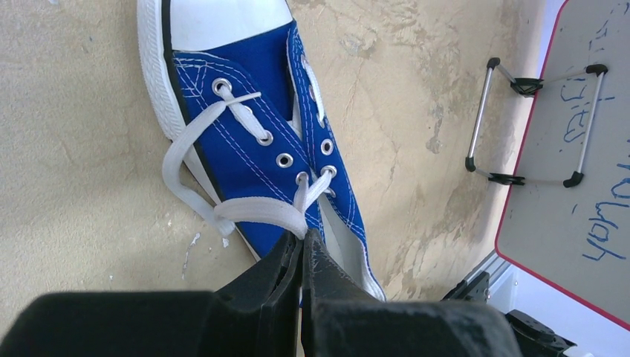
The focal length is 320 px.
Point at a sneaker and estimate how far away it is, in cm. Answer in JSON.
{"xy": [230, 79], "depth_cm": 15.6}
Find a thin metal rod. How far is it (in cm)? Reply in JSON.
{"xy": [489, 74], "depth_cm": 43.8}
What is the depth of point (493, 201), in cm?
54.7
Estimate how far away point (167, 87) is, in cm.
15.1
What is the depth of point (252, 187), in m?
0.19
